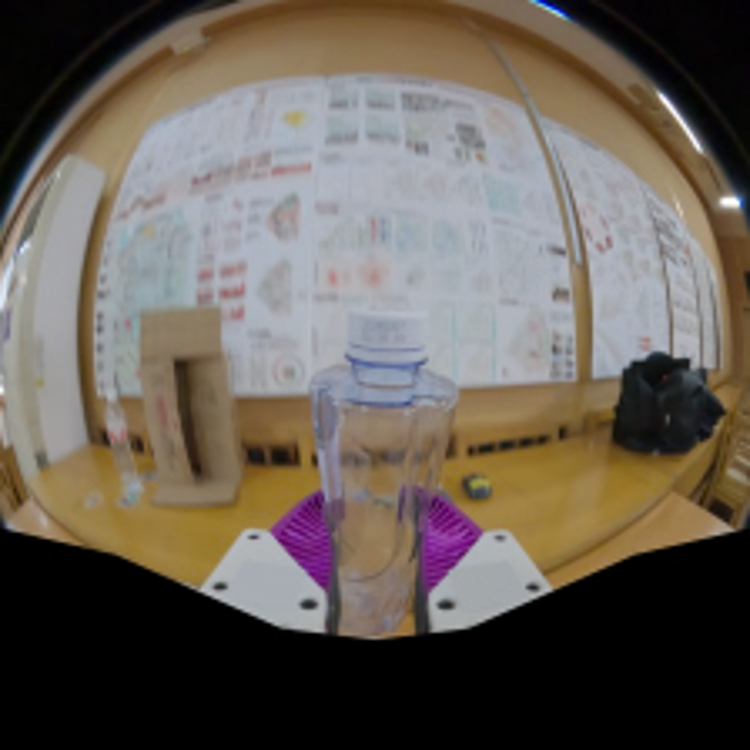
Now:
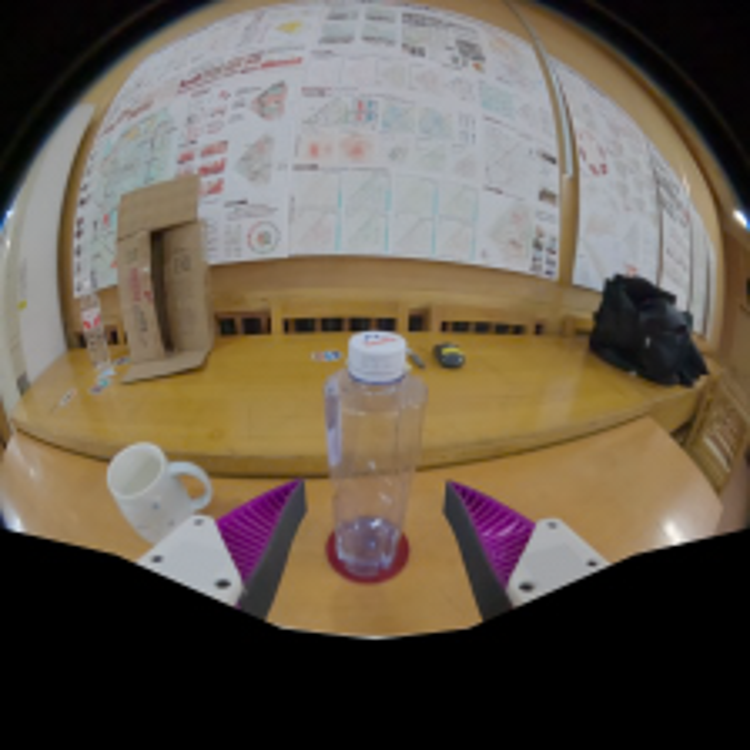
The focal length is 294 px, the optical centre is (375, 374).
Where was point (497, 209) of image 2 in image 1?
[513, 322]
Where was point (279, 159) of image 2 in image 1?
[299, 287]
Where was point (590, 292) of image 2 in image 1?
[609, 381]
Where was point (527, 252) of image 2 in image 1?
[546, 360]
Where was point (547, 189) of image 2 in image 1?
[559, 287]
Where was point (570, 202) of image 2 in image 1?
[582, 292]
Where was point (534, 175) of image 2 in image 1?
[545, 275]
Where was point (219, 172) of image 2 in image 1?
[240, 297]
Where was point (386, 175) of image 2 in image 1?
[405, 303]
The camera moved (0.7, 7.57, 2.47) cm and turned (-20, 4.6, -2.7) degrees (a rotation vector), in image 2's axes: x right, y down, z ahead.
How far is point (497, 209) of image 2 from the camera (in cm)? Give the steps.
Match in image 1: (513, 322)
Lens distortion: too large to triangulate
Depth by eye ~ 68.7 cm
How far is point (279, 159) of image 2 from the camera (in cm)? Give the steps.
Match in image 1: (299, 287)
Lens distortion: too large to triangulate
Depth by eye ~ 54.8 cm
